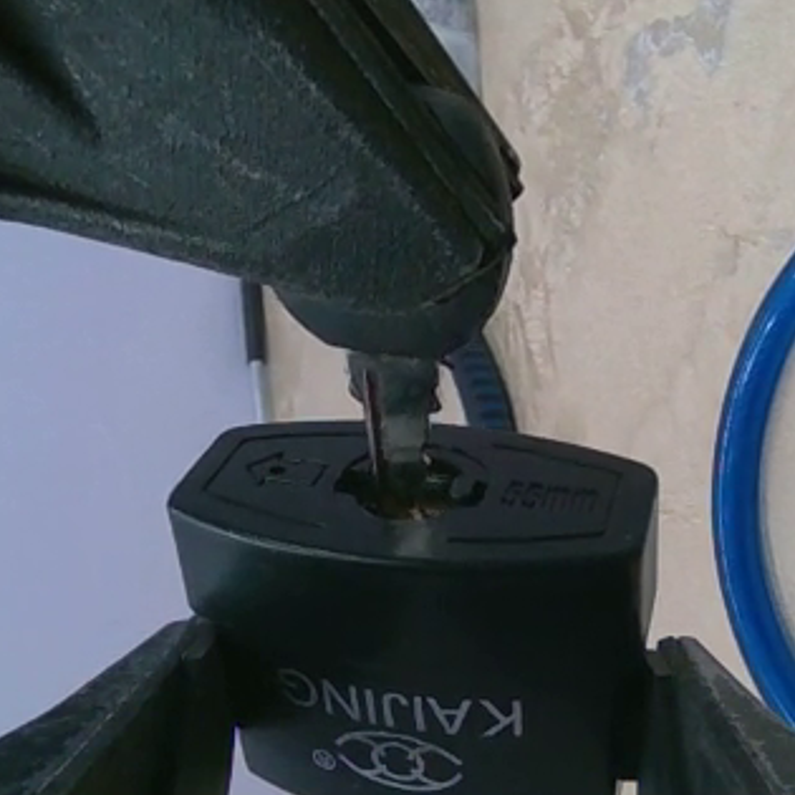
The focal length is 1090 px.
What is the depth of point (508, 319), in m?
0.44
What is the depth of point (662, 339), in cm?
35.9
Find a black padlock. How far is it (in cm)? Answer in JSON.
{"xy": [435, 609], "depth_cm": 11.8}
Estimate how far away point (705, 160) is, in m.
0.34
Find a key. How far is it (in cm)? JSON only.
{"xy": [392, 407], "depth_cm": 12.3}
